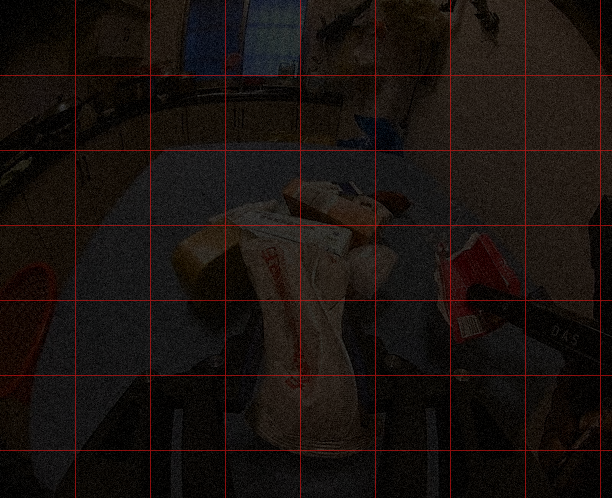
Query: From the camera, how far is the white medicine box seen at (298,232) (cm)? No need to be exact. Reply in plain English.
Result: From where the picture was taken, the white medicine box seen at (298,232) is about 20 cm away.
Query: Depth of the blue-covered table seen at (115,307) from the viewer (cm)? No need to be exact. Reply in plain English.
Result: The range from the camera to the blue-covered table seen at (115,307) is 16 cm.
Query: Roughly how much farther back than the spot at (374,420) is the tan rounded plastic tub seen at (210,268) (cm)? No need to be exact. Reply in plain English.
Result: The distance from the camera to the tan rounded plastic tub seen at (210,268) exceeds that to the spot at (374,420) by 7 cm.
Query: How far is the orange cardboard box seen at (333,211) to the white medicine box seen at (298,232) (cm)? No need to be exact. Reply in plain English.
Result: The distance separating the orange cardboard box seen at (333,211) and the white medicine box seen at (298,232) is roughly 4 cm.
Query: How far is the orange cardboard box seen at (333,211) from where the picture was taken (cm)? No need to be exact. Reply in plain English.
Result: From where the picture was taken, the orange cardboard box seen at (333,211) is about 21 cm away.
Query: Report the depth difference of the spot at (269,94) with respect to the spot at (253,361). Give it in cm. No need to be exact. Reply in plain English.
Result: How much farther the spot at (269,94) is than the spot at (253,361) from the camera: 124 cm.
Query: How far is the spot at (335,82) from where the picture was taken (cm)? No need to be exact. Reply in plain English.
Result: Along the camera's viewing axis, the spot at (335,82) is 145 cm out.
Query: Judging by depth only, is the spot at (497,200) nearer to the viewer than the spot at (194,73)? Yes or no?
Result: yes
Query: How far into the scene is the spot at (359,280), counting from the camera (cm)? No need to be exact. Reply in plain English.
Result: The estimated depth of the spot at (359,280) from the camera is 18 cm.
